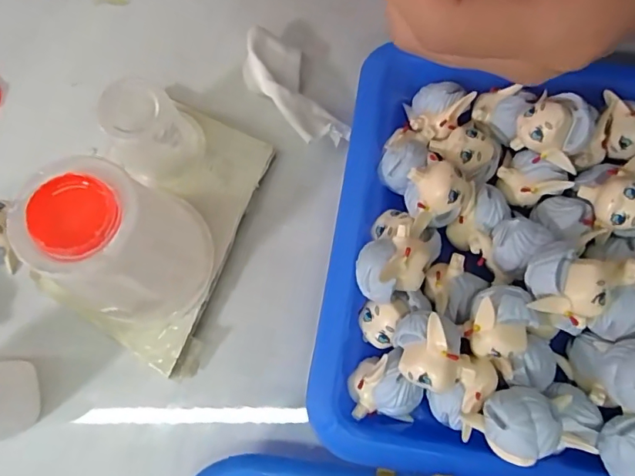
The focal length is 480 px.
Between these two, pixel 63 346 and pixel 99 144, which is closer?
pixel 63 346

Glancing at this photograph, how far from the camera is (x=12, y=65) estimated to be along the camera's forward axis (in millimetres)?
246

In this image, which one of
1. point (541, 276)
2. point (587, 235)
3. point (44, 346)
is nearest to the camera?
point (541, 276)

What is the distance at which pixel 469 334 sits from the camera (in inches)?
6.64

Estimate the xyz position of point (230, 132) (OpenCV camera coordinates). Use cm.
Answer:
(-4.0, -4.8, 22.3)

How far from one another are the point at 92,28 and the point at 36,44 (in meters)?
0.029

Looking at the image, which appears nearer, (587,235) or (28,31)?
(587,235)

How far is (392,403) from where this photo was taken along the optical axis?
0.176 m

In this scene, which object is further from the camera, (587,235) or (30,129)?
(30,129)

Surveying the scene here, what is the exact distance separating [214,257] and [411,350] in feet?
0.298

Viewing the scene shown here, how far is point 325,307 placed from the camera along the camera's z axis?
7.25 inches

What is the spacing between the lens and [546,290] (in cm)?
16.1

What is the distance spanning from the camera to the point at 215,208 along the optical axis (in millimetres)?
213

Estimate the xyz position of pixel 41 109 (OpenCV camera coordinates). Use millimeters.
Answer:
(-135, -63, 240)

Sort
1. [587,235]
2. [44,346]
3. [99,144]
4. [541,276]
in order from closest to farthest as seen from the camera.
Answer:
[541,276] < [587,235] < [44,346] < [99,144]

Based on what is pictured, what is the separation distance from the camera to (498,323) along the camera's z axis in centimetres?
16.2

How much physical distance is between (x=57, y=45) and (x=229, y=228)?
0.138 m

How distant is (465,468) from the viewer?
0.170 meters

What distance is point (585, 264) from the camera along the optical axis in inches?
6.22

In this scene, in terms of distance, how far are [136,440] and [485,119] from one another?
198mm

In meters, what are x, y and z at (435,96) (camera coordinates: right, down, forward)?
(0.051, -0.061, 0.207)

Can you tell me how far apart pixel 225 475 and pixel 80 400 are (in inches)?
2.97

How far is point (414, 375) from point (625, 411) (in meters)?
0.077
